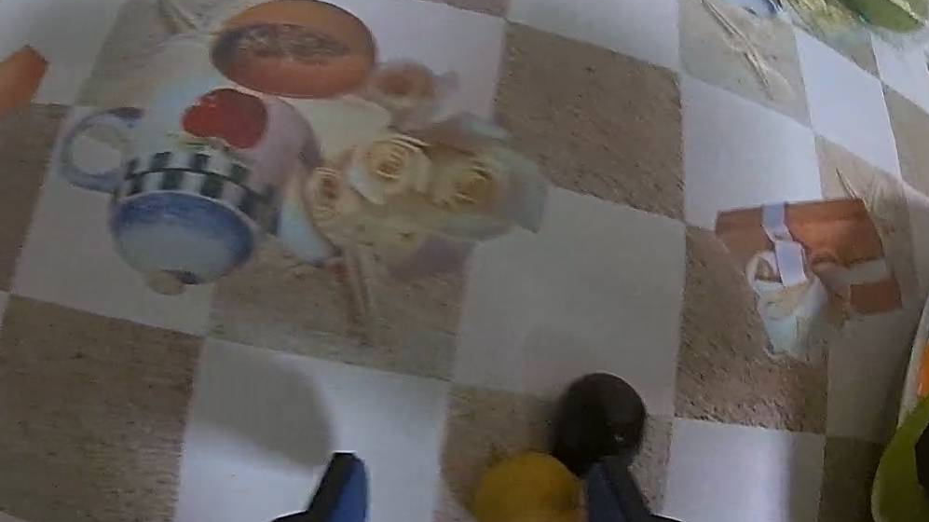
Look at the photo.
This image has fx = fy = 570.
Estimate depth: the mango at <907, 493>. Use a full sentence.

From the look of it, the mango at <907, 493> is 97 mm from the camera.

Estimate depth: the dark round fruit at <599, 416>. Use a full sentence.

From the look of it, the dark round fruit at <599, 416> is 134 mm from the camera.

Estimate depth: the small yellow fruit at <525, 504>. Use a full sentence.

From the look of it, the small yellow fruit at <525, 504> is 128 mm from the camera.

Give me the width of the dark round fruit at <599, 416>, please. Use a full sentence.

The width of the dark round fruit at <599, 416> is 24 mm.

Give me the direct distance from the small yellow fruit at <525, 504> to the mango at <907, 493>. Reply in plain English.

Straight-line distance, the small yellow fruit at <525, 504> to the mango at <907, 493>: 91 mm.

